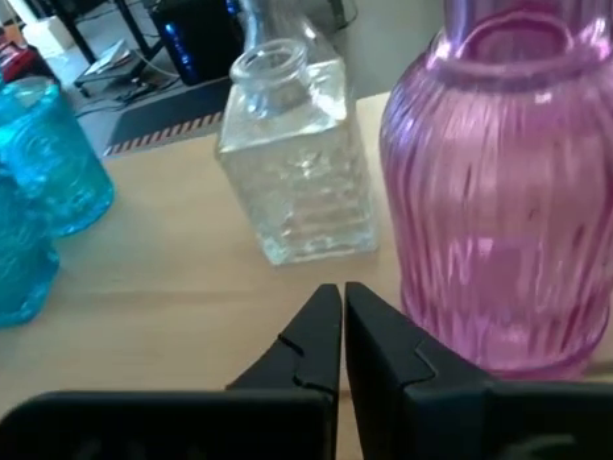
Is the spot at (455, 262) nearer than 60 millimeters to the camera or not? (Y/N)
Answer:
N
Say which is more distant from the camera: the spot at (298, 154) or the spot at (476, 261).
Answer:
the spot at (298, 154)
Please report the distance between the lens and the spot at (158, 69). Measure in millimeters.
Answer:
2995 millimeters
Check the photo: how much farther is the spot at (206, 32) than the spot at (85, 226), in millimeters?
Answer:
2303 millimeters
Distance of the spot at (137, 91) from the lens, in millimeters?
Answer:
2909 millimeters
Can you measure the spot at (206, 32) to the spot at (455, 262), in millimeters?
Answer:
2814 millimeters
